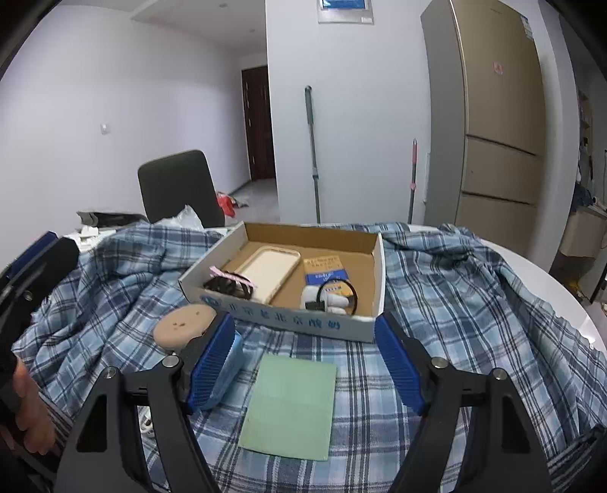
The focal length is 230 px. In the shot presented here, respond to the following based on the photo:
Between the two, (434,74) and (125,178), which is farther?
(125,178)

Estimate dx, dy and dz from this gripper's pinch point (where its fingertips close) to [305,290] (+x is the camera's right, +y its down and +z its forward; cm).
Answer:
(0.2, 0.2, 11.1)

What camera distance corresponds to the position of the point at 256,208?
2862 mm

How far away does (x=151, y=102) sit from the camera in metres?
1.485

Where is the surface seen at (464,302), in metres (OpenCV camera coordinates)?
(0.214, 0.065, 0.250)

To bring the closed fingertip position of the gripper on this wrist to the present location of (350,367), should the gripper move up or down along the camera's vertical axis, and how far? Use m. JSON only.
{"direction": "down", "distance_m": 0.072}

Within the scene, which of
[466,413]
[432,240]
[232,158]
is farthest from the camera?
[232,158]

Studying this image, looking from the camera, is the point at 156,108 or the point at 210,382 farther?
the point at 156,108

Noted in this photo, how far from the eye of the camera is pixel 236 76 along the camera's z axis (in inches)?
117.09

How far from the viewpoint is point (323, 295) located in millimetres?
238

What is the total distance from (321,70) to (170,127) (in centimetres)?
169.6

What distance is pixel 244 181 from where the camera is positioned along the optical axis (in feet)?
12.562

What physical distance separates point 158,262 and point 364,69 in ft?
4.447

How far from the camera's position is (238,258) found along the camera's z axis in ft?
1.223

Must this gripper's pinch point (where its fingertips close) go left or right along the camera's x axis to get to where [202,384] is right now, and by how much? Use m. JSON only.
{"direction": "left", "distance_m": 0.036}

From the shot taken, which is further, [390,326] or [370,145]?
[370,145]

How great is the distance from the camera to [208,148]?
2.613 meters

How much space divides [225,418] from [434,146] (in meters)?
1.410

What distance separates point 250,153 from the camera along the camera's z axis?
3.844m

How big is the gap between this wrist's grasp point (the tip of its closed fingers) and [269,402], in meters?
0.096

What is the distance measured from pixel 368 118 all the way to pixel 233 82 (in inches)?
122.14

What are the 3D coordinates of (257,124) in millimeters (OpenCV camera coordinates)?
(-786, -2227, 3555)

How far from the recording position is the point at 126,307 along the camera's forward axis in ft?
0.851

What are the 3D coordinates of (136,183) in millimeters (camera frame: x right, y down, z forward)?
(-1415, -592, 1548)

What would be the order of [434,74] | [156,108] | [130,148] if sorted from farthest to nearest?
[156,108] → [130,148] → [434,74]

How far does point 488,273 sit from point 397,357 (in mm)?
255

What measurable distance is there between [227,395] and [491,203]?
1139mm
